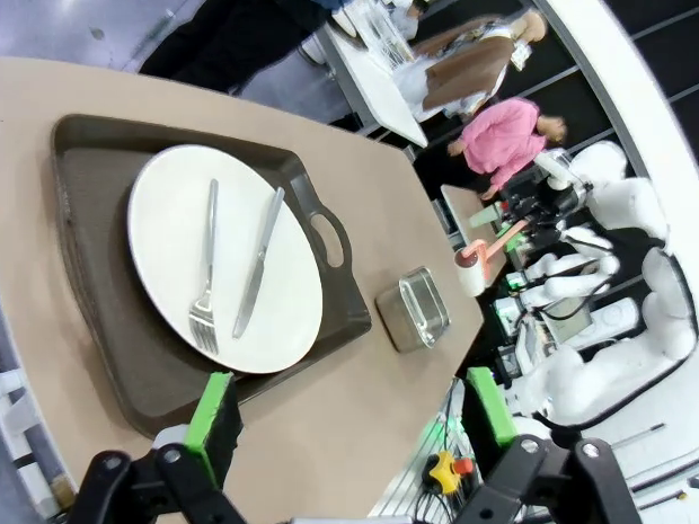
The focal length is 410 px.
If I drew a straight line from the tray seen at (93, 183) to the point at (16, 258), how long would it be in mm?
108
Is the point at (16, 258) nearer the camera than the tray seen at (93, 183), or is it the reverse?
point at (16, 258)
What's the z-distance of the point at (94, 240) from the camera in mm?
299
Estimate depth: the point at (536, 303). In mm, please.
2033
